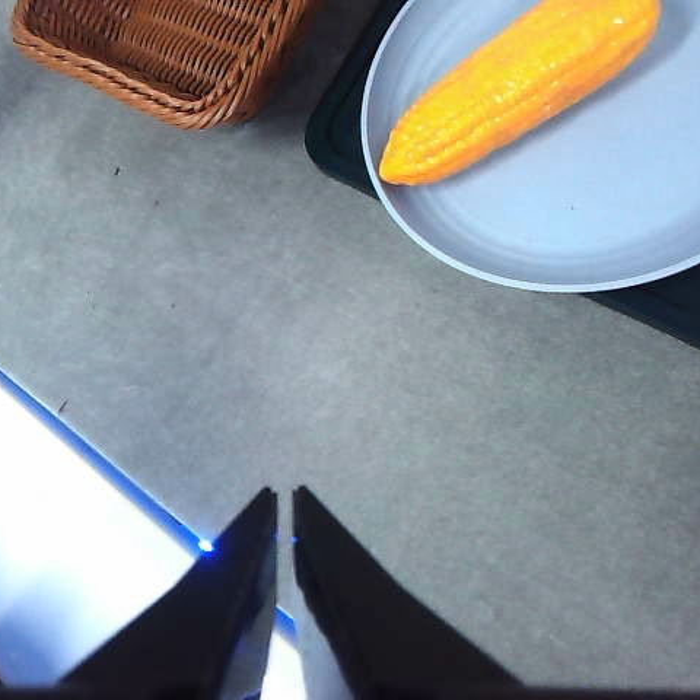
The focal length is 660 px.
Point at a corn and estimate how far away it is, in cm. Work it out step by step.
Position in the image: (518, 86)
Edge pixels: (488, 42), (541, 122)
Apparent size = √((541 − 488)² + (122 − 42)²) = 96 px
Physical size ≈ 4.3 cm
Distance = focal length × physical size ÷ apparent size = 660 × 4.3 ÷ 96 = 29.6 cm
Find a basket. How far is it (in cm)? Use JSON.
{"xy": [161, 50], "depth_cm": 43.9}
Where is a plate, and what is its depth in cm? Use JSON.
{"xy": [620, 204], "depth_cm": 30.3}
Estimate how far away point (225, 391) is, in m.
0.370
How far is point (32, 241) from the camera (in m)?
0.458
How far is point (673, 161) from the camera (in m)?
0.297
